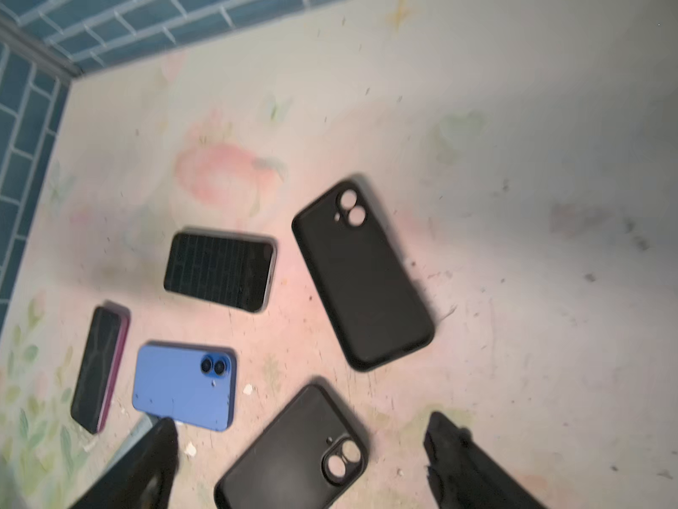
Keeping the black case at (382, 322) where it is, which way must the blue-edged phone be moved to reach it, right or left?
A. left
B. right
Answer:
B
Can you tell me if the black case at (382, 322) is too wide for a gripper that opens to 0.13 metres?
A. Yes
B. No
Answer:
B
